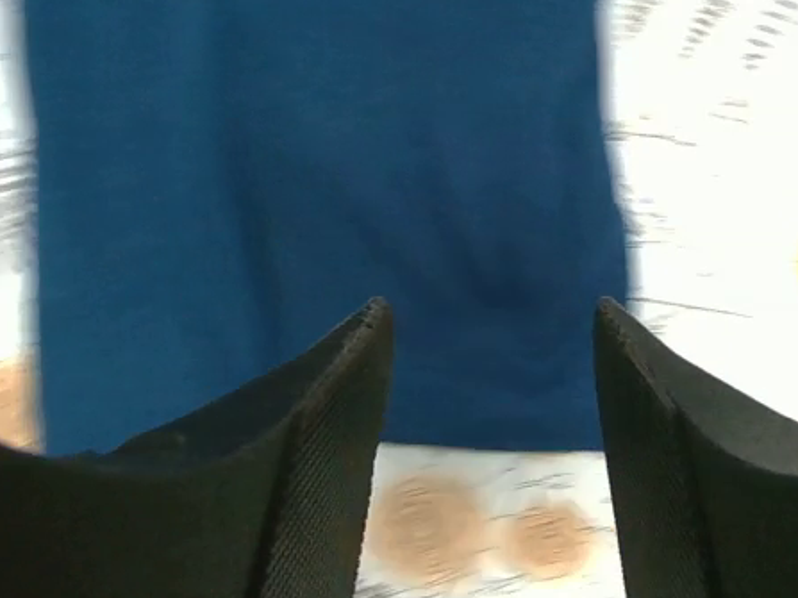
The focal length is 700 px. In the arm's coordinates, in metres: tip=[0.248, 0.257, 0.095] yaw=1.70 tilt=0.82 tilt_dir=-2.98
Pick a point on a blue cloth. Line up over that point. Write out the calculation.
Blue cloth: at (311, 2)
Spot straight below the gripper: (501, 271)
Offset right in the image ≈ -0.061 m
Offset up in the image ≈ 0.087 m
Image right, in the arm's axes = (cos(yaw), sin(yaw)) = (cos(1.70), sin(1.70)) = (-0.129, 0.992)
Image up, in the arm's axes = (-sin(yaw), cos(yaw)) = (-0.992, -0.129)
Move = offset right × image right + offset up × image up = -0.061 × (-0.129, 0.992) + 0.087 × (-0.992, -0.129) = (-0.078, -0.072) m
Target = tip + move = (0.248, 0.257) + (-0.078, -0.072) = (0.170, 0.185) m
Length of the move = √((-0.078)² + (-0.072)²) = 0.106 m
Lined up already (within 0.02 m)? 0.106 ≥ 0.02, so no
